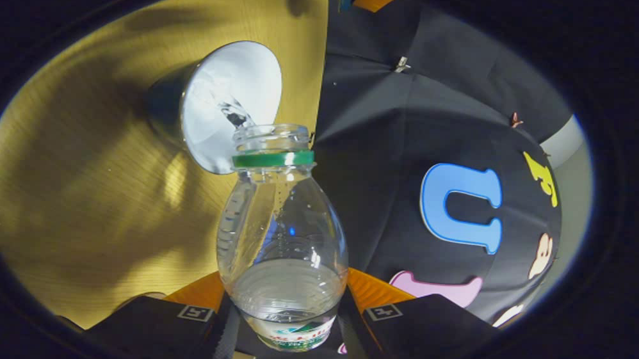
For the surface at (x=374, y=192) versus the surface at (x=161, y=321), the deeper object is the surface at (x=374, y=192).
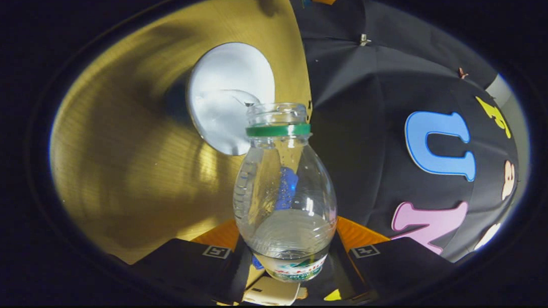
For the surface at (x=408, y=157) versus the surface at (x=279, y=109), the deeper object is the surface at (x=408, y=157).
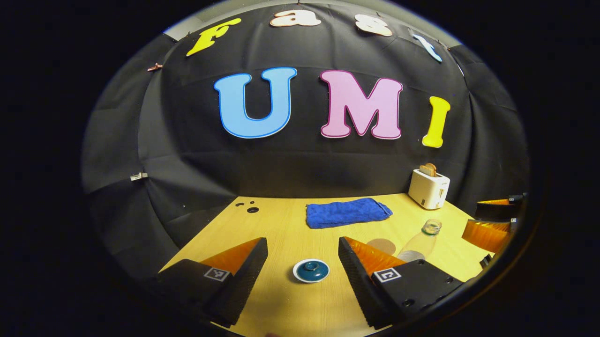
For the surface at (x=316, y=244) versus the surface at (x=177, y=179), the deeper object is the surface at (x=177, y=179).
